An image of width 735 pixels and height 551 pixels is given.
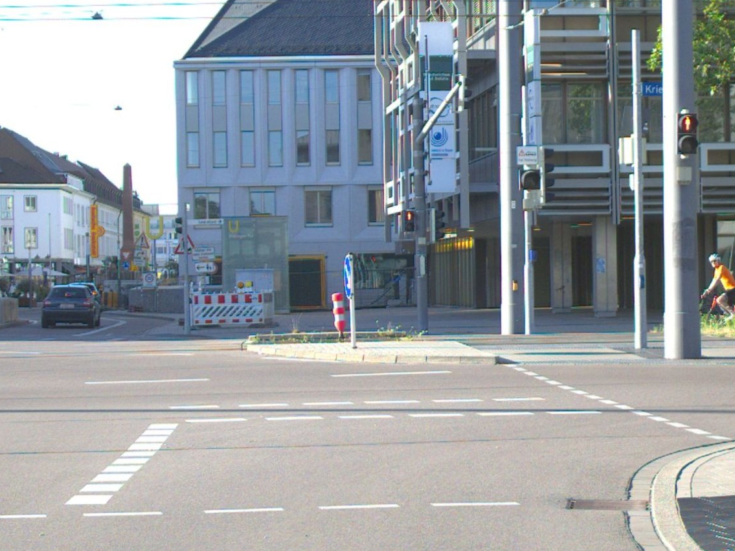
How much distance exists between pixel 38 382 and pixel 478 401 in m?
6.16

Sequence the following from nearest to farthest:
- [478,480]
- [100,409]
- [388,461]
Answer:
1. [478,480]
2. [388,461]
3. [100,409]

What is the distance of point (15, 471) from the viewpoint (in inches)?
628

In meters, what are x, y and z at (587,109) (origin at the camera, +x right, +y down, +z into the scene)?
(6.59, -4.97, 66.68)

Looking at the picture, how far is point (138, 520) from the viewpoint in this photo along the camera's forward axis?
12.8 meters

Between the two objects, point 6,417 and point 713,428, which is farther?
point 6,417

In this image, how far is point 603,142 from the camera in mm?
65660

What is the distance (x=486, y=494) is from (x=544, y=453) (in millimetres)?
3056

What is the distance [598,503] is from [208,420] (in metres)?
7.41

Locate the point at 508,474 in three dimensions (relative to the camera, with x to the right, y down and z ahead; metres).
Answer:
(0.99, 1.38, 15.46)

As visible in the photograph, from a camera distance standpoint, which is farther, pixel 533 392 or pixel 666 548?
pixel 533 392

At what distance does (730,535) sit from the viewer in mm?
12122

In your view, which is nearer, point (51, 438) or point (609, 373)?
point (51, 438)

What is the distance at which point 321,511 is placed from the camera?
13.3m

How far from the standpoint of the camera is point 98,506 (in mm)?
13583

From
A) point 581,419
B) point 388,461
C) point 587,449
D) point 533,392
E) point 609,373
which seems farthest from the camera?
point 609,373

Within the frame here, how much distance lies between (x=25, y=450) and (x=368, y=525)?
5.88m

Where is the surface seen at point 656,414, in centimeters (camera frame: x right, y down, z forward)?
(278, 133, 2128)

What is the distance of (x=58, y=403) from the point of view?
23.3m

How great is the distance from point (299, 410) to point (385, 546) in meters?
10.2

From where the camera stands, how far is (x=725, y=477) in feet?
49.9

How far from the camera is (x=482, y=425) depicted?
20.0 meters

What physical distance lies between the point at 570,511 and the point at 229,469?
11.1ft
